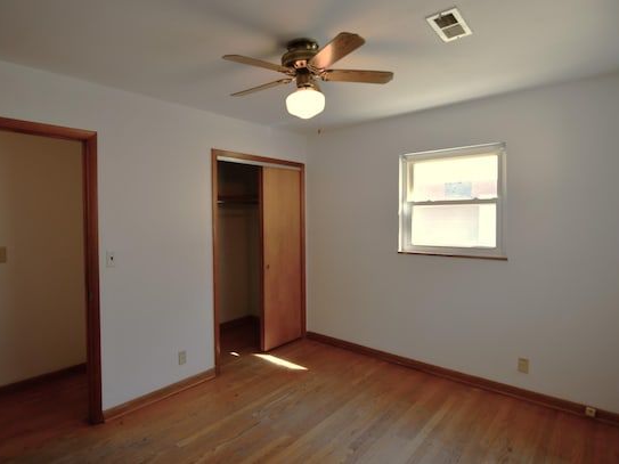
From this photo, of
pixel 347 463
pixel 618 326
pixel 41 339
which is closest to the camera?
pixel 347 463

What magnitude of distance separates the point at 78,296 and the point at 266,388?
200 cm

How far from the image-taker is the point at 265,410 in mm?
2703

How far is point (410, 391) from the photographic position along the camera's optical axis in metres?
3.05

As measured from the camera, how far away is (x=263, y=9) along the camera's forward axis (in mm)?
1597

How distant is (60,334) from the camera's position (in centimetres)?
316

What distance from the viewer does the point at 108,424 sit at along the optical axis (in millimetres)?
2444

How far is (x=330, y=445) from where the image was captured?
91.5 inches

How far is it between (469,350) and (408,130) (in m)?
2.06

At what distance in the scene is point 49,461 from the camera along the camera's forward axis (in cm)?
206

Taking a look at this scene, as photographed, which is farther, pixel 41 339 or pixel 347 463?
pixel 41 339

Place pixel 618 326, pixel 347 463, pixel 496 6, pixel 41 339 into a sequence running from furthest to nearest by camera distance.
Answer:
pixel 41 339 > pixel 618 326 > pixel 347 463 > pixel 496 6

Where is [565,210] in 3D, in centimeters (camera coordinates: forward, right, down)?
(272, 187, -16)

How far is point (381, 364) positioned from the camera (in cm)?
359

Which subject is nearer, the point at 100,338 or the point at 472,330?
the point at 100,338

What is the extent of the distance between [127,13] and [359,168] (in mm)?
2613

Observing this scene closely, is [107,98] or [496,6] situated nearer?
[496,6]

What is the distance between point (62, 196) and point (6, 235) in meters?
0.54

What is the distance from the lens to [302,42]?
1.86 m

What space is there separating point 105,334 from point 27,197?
1.50 metres

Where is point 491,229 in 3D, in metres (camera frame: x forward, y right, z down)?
(3.09, 1.53, -0.02)

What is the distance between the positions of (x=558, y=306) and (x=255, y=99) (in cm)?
280

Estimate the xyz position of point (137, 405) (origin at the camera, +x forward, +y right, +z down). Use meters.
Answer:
(2.67, -1.34, 1.34)
